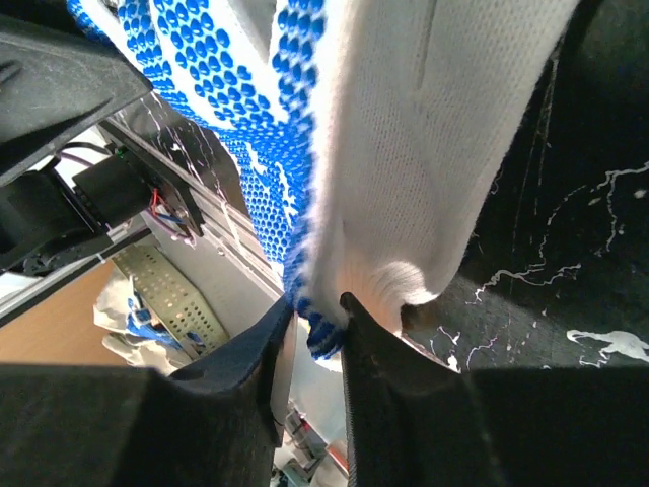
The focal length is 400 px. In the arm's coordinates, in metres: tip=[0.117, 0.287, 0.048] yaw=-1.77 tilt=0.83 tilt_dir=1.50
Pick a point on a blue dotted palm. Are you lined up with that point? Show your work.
Blue dotted palm: pixel (190, 46)
Going straight down, the gripper lands at: (384, 247)
Offset right in the image ≈ -0.035 m
Offset up in the image ≈ 0.086 m
Image right, in the arm's axes = (cos(yaw), sin(yaw)) = (cos(-1.77), sin(-1.77)) = (-0.198, -0.980)
Image up, in the arm's axes = (-sin(yaw), cos(yaw)) = (0.980, -0.198)
Move = offset right × image right + offset up × image up = -0.035 × (-0.198, -0.980) + 0.086 × (0.980, -0.198) = (0.091, 0.017) m
Target = tip + move = (0.117, 0.287) + (0.091, 0.017) = (0.208, 0.304) m
Distance to move = √(0.091² + 0.017²) = 0.093 m
Lined up (within 0.02 m)? 0.093 ≥ 0.02, so no
